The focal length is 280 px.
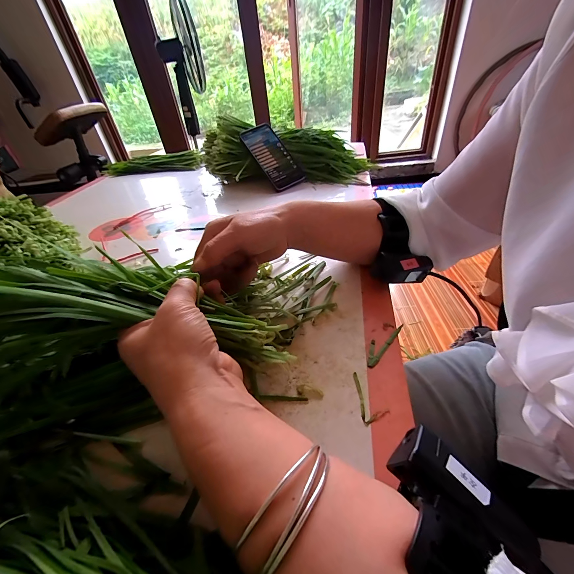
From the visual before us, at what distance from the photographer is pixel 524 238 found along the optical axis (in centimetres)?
21.7

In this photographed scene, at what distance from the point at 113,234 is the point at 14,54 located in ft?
7.182

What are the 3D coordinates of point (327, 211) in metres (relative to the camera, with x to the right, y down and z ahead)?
(0.046, -0.085, 0.313)

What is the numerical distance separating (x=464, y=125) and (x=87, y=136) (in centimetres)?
257.0

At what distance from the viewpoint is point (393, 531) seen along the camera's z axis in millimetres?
117

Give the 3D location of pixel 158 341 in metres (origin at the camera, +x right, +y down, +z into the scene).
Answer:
(-0.080, 0.034, 0.173)

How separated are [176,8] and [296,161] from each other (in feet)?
4.918

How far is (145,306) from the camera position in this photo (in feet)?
0.700

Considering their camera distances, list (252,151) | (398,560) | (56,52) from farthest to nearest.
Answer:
(56,52) → (252,151) → (398,560)

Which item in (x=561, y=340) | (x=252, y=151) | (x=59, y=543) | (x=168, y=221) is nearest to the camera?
(x=59, y=543)

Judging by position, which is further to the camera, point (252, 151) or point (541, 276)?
point (252, 151)

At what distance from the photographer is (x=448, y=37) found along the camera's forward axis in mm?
1722

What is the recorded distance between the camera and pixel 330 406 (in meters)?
0.231

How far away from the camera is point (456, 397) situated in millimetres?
325

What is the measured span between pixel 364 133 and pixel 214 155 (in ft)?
5.859

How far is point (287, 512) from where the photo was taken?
0.120 meters

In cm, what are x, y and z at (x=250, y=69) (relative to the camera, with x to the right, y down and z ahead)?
(-22.9, -135.6, 173.3)

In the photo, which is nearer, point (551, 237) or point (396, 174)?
point (551, 237)

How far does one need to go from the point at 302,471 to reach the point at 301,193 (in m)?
0.544

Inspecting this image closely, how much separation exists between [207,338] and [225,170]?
1.743 ft

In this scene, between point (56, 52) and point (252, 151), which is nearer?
point (252, 151)

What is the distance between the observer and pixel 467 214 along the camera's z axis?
288 mm

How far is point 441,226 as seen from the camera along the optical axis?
1.042ft
